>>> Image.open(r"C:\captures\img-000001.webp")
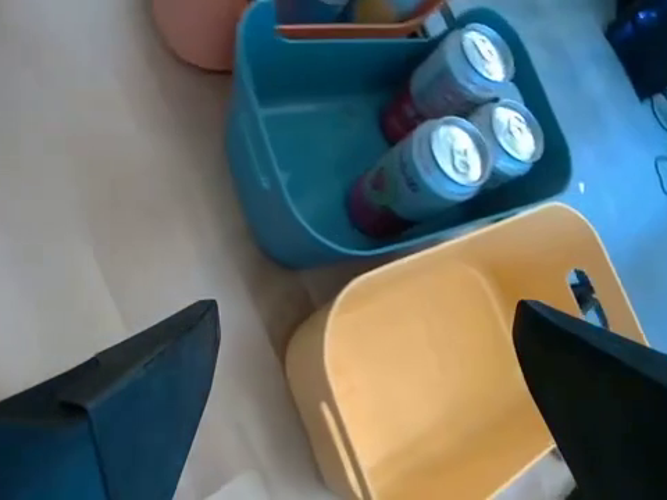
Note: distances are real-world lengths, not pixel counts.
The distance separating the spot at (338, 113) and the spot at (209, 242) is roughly 0.188 metres.
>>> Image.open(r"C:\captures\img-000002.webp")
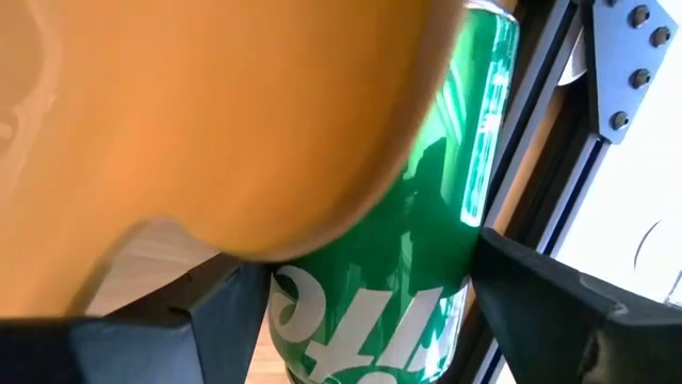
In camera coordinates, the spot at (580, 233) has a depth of 0.190 metres.
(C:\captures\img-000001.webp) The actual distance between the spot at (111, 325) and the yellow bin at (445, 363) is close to 0.284 metres.
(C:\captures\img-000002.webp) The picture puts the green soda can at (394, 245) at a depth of 0.081 metres.
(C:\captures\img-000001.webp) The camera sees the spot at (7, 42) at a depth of 0.337 metres.
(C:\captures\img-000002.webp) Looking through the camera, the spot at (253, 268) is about 0.087 metres away.
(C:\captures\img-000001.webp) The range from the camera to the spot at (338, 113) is 0.449 metres.
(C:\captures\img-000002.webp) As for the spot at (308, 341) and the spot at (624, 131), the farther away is the spot at (624, 131).
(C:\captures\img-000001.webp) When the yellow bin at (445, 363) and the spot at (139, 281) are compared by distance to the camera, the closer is the spot at (139, 281).
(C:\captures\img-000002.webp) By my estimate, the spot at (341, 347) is 0.088 metres from the camera.
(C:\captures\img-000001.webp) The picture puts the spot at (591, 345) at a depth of 0.084 metres.
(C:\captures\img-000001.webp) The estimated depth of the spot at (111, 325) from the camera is 0.316 metres.
